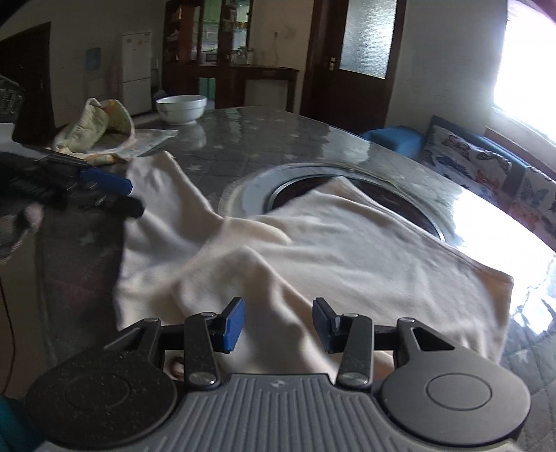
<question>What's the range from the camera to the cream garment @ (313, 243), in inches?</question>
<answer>10.1 in.</answer>
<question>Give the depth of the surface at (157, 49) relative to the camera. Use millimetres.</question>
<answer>3152 mm.</answer>
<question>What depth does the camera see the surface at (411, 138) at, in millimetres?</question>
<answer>1284 mm.</answer>
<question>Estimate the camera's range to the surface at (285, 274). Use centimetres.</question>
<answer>21.6 cm.</answer>
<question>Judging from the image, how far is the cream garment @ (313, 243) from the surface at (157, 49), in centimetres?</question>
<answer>482.2 cm.</answer>
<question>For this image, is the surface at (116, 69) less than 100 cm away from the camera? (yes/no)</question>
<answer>No.</answer>
